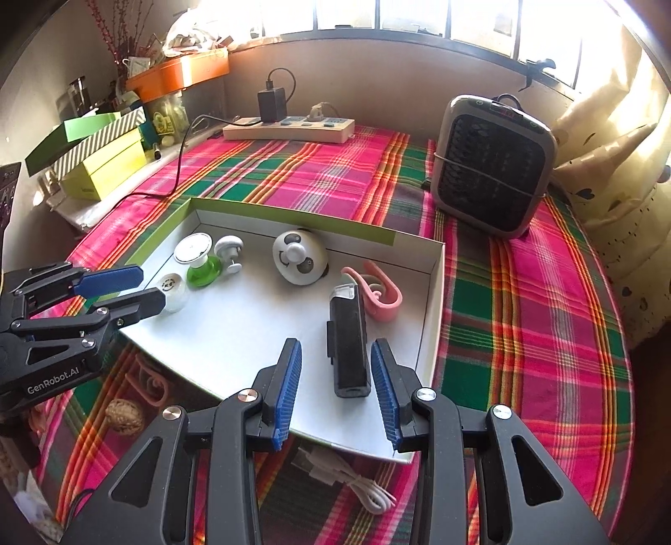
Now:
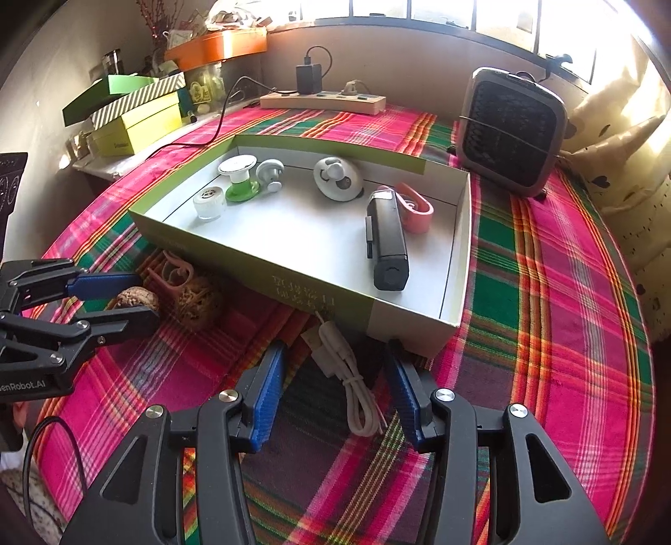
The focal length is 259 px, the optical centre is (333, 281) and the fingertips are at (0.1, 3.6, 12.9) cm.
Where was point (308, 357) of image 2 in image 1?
[285, 464]
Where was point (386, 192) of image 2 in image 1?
[348, 288]
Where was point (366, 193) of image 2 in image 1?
[331, 271]
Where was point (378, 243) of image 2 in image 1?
[338, 362]
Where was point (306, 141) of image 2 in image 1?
[264, 209]
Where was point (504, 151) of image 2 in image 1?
[484, 195]
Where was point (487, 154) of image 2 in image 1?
[466, 199]
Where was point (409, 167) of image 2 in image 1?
[377, 238]
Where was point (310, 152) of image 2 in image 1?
[271, 221]
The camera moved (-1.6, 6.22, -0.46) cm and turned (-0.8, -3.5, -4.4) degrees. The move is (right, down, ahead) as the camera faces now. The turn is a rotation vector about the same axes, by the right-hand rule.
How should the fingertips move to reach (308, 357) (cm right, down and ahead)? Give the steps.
Match in image 1: (285, 464)
Lens distortion: too large to triangulate
Estimated depth ≈ 12.6 cm
Right of the camera = (x - centre x) * depth / focal length = (308 - 333) * 12.6 / 259 = -1.2 cm
Down from the camera = (y - centre y) * depth / focal length = (357 - 281) * 12.6 / 259 = 3.7 cm
From the fingertips = (right, down, depth) - fingertips = (-1.2, 3.7, 12.6) - (0.1, 3.6, 12.9) = (-1.3, 0.1, -0.3) cm
Is that point where the fingertips would close? yes
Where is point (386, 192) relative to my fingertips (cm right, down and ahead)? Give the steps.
Match in image 1: (348, 288)
Lens distortion: small
Without the rotation = (348, 288) rotated by (0.8, 3.5, 4.4) degrees = (363, 286)
Parallax in y = 286 - 192 = 94 px
Pixels from centre = 286 - 281 = 5 px
Depth = (focal length * move down - pixels from centre * move ahead) / parallax = (259 * 6.22 - 5 * (-0.46)) / 94 = (1610.98 - (-2.3)) / 94 = 1613.28 / 94 = 17.2 cm
Right of the camera ≈ 3.7 cm
Down from the camera ≈ -6.2 cm
From the fingertips = (right, down, depth) - fingertips = (3.7, -6.2, 17.2) - (0.1, 3.6, 12.9) = (3.6, -9.8, 4.3) cm
Is that point where the fingertips would close? no
